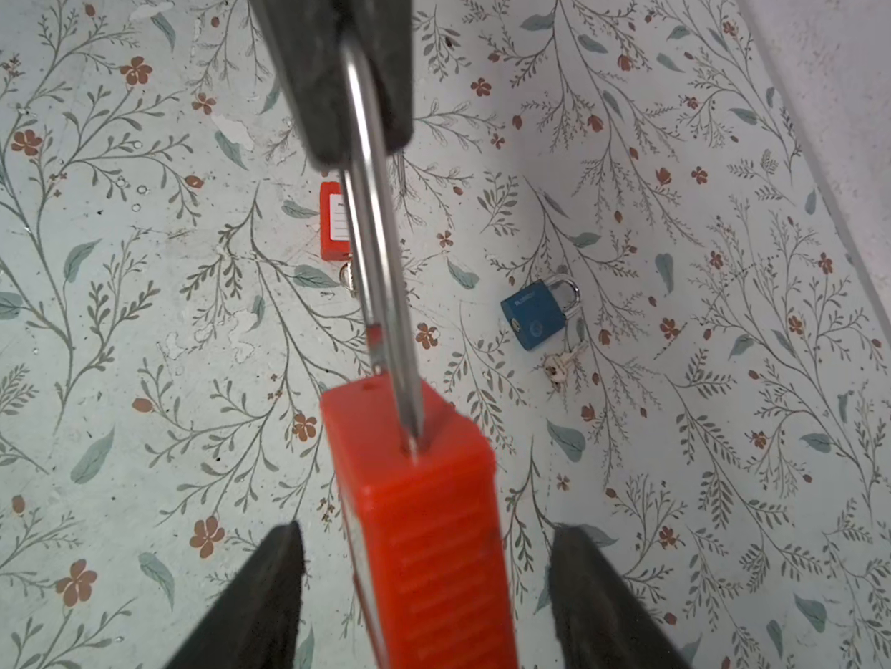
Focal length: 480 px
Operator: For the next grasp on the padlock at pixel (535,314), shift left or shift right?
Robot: Right, that's it.
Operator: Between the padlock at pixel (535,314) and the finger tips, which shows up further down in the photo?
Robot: The finger tips are further down in the photo.
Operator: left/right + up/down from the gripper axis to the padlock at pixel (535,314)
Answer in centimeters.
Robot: Move 7.9 cm right and 8.8 cm down.
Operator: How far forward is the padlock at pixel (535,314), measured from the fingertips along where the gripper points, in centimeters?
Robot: 23.2 cm.
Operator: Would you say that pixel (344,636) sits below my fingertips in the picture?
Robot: Yes.
